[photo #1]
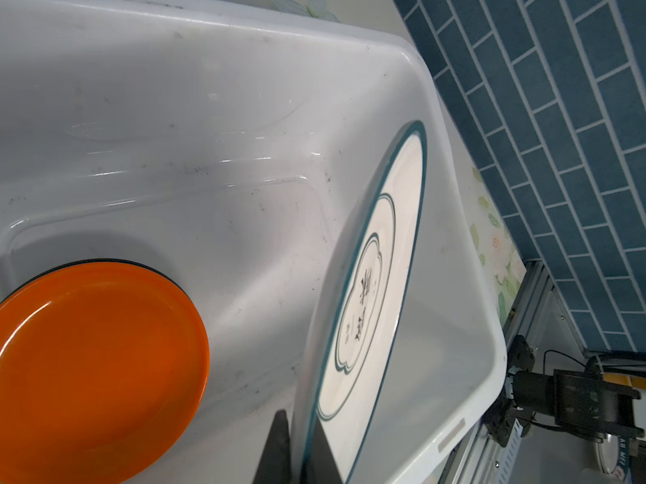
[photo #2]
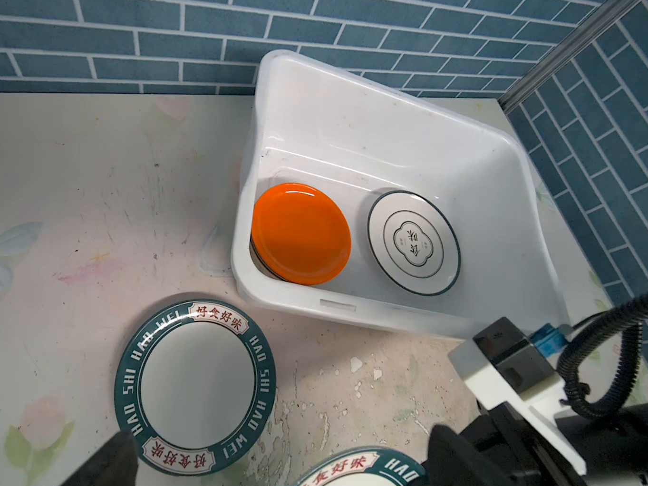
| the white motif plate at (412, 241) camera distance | 58.4 cm |
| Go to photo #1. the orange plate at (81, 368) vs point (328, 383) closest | point (328, 383) |
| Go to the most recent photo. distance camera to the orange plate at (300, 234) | 46.2 cm |
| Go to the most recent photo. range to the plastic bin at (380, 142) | 54.7 cm |
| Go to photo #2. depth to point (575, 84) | 82.6 cm |
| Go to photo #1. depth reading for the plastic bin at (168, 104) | 19.9 cm |
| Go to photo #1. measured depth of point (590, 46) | 50.0 cm |
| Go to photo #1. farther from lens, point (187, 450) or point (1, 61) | point (187, 450) |
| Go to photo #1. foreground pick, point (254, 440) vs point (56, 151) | point (56, 151) |
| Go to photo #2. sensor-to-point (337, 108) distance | 48.7 cm |
